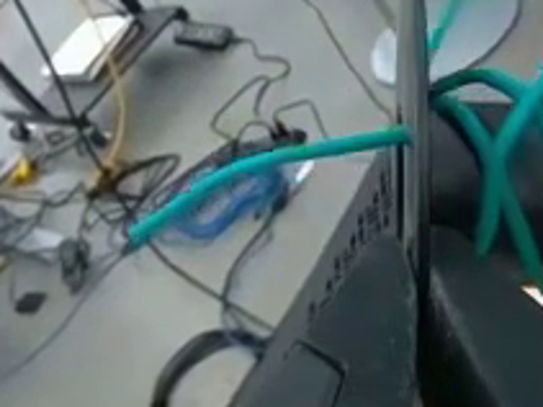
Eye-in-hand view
Q1. If you measured straight from pixel (27, 230) to pixel (461, 364) with a ruler, what would you get? (in centimeters) Roughly is fine. Leave out the unit.
A1. 254

Q2. distance pixel (88, 405) and pixel (106, 104)
(in centimeters) Roughly is fine. Leave out the unit.
A2. 119

Q3. What depth does the camera see pixel (330, 217) at? (in centimeters) Roughly is fine. Leave out the unit.
A3. 179

